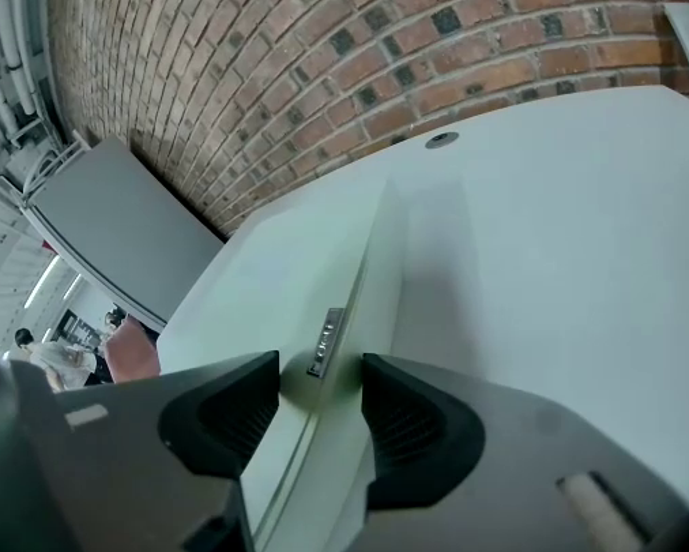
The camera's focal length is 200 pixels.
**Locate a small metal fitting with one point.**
(x=327, y=344)

